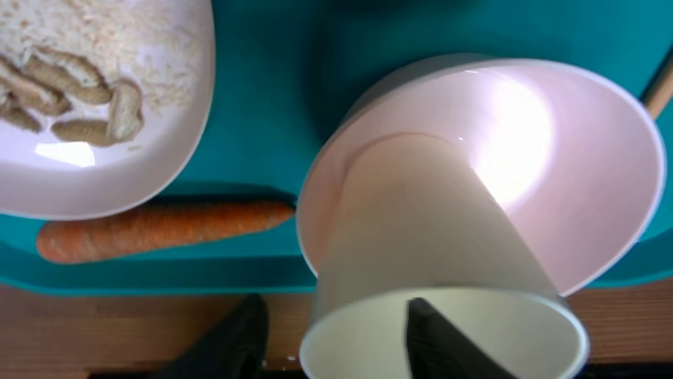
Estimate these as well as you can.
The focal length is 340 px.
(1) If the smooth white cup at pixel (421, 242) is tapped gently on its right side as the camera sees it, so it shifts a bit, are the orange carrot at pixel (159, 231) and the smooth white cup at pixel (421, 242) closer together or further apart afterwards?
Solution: closer together
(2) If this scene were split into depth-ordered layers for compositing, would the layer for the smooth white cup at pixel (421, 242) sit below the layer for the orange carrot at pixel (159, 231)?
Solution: no
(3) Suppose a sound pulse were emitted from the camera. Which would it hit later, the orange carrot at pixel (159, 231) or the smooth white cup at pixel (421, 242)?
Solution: the orange carrot
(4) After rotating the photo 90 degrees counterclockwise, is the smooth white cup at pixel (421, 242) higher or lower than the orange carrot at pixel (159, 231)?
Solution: higher
